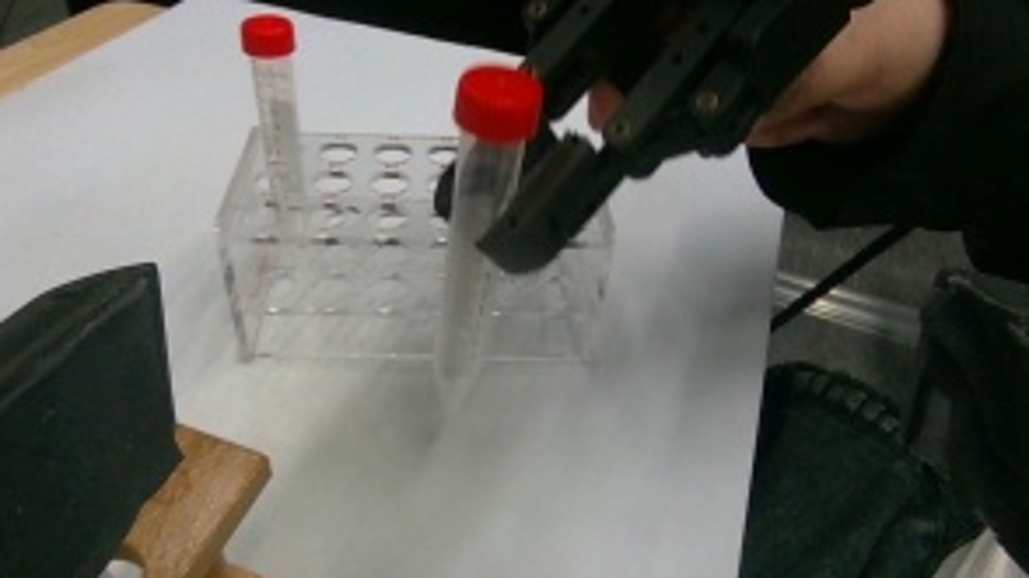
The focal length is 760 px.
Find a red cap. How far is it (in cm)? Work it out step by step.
Location: (498, 92)
Opposite edges: (456, 105), (540, 105)
Size in pixels = 540 - 456 = 84 px
True size ≈ 2.0 cm
Distance from the camera = focal length · true size / size in pixels = 760 · 2.0 / 84 = 18.1 cm
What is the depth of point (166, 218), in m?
0.41
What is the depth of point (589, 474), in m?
0.29
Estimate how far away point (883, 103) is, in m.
0.24
